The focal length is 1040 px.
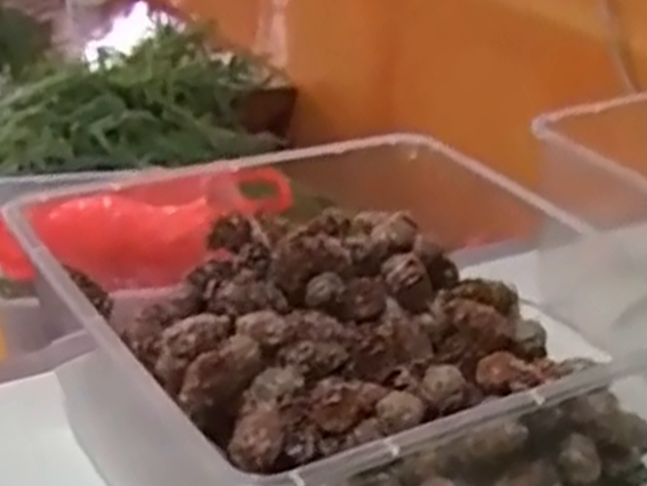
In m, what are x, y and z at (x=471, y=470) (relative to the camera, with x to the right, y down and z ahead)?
(0.075, 0.114, 0.516)

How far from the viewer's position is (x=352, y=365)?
554mm

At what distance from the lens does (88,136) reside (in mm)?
1454

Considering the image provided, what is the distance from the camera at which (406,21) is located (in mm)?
1926

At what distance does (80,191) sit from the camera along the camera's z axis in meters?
1.128

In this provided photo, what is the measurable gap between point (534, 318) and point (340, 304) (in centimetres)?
11.8

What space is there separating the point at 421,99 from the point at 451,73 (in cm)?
8.1

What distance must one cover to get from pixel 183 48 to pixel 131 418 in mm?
1372

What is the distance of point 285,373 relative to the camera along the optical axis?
0.541 m

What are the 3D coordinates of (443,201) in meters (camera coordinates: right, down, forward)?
(0.169, -0.056, 1.473)

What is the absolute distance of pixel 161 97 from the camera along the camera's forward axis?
5.012 feet

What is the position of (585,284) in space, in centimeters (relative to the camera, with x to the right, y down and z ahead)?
(22.4, 3.6, 89.2)

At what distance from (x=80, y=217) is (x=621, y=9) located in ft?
2.315

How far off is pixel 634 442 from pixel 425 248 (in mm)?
183

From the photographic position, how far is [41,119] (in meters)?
1.416

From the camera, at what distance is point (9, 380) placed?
2.309ft

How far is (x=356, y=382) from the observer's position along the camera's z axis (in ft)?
1.761
